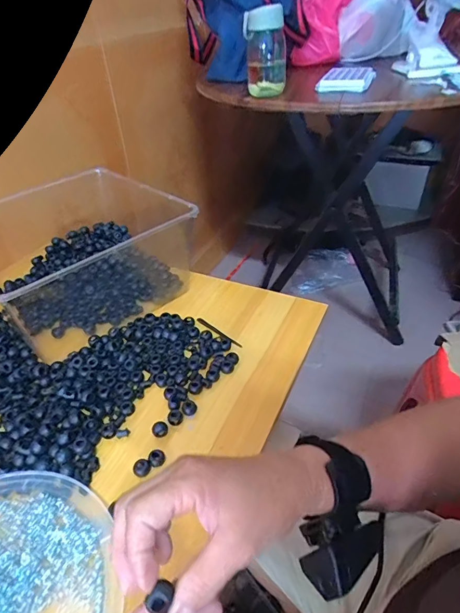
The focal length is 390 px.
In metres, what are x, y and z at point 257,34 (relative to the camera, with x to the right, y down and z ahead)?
(0.047, -0.480, 0.688)

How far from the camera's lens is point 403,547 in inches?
15.72

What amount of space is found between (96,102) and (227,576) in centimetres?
91.5

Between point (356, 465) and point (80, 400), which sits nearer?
point (356, 465)

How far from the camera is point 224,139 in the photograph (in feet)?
3.92

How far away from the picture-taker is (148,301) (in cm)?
62.7

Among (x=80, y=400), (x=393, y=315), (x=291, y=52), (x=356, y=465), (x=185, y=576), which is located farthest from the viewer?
(x=393, y=315)

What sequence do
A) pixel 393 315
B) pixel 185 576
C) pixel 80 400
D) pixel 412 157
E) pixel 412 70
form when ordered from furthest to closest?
1. pixel 412 157
2. pixel 393 315
3. pixel 412 70
4. pixel 80 400
5. pixel 185 576

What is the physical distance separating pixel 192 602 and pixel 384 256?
1.48 m

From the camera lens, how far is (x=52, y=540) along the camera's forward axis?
13.96 inches

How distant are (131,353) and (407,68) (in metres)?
0.72

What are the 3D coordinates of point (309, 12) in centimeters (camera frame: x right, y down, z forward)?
(16.7, -61.9, 82.3)

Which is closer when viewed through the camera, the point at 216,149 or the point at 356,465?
the point at 356,465

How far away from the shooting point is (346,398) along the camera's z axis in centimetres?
102.9

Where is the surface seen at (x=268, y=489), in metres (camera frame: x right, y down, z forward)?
(0.025, 0.119, 0.254)

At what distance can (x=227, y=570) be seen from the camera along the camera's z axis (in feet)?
0.76

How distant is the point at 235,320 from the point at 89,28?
2.162 ft

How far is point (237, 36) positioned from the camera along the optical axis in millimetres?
766

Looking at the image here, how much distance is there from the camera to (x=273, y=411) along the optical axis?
47.4 cm

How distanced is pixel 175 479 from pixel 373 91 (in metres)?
0.86

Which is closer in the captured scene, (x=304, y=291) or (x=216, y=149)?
(x=216, y=149)

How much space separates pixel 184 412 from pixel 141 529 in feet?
0.77

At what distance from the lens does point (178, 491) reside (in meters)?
0.24
